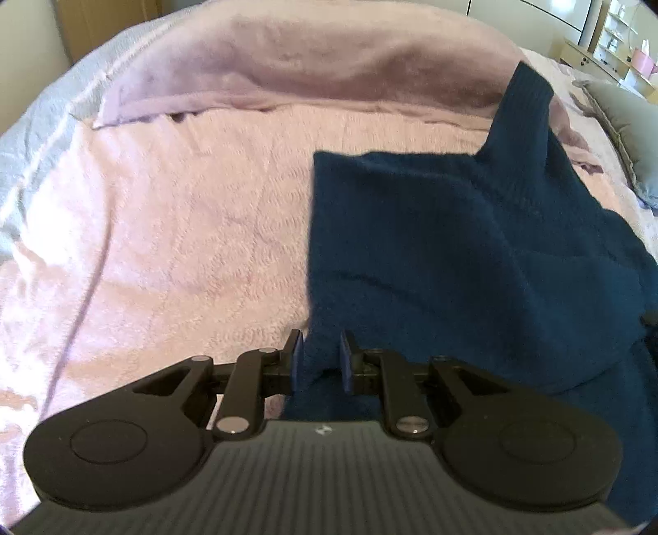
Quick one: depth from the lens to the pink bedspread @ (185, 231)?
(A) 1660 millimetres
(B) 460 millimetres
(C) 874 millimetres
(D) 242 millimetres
(D) 242 millimetres
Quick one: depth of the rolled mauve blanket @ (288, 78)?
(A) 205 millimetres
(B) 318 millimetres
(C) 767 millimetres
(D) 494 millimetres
(B) 318 millimetres
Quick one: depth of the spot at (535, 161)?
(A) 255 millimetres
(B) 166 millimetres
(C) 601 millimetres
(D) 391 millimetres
(A) 255 millimetres
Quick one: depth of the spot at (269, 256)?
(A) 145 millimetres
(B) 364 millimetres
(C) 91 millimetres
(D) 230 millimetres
(D) 230 millimetres
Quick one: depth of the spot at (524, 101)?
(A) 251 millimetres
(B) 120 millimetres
(A) 251 millimetres
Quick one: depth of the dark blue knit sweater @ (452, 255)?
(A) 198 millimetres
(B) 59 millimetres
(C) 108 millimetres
(A) 198 millimetres
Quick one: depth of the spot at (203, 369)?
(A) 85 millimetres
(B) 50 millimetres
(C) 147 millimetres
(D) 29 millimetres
(A) 85 millimetres
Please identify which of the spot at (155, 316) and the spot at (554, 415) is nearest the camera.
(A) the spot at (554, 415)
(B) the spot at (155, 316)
(A) the spot at (554, 415)
